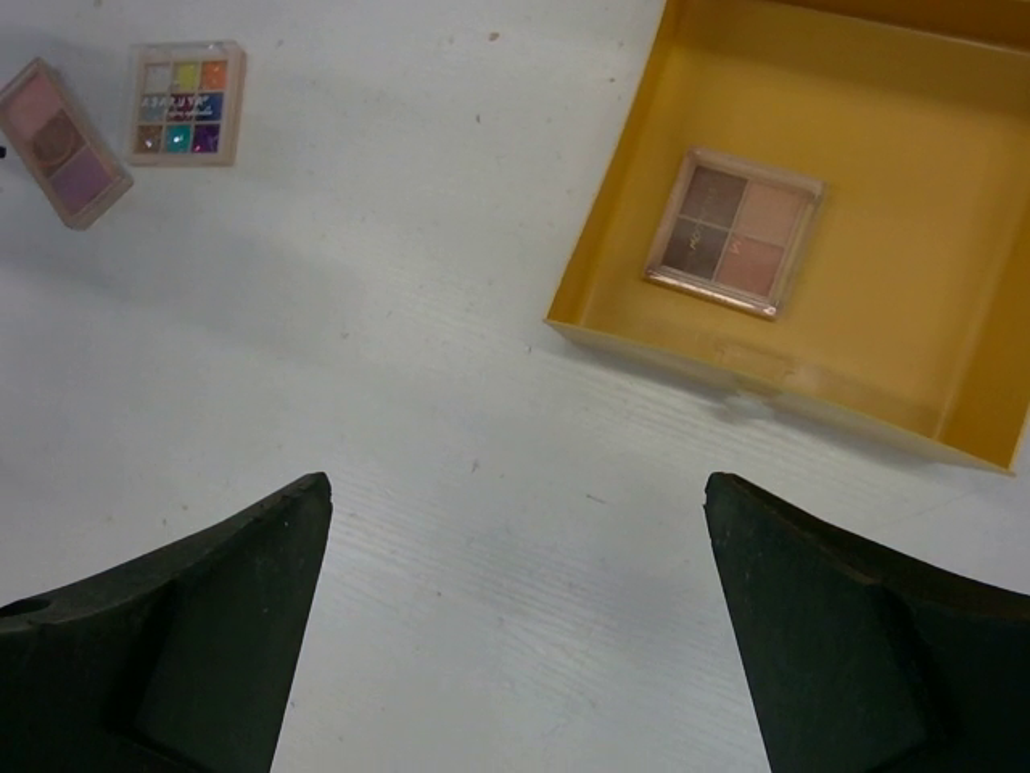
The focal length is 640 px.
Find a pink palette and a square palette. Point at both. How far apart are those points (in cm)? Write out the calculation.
Pink palette: at (76, 169), depth: about 37.9 cm
Square palette: at (187, 95), depth: about 36.9 cm
Gap across the image: about 8.3 cm
Depth gap = 37.9 - 36.9 = 1.0 cm
Straight-line distance = sqrt(gap across the image^2 + depth gap^2) = sqrt(8.3^2 + 1.0^2) = 8.4 cm
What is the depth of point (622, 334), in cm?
31.5
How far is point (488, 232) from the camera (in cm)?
33.2
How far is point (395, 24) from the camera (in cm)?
35.2
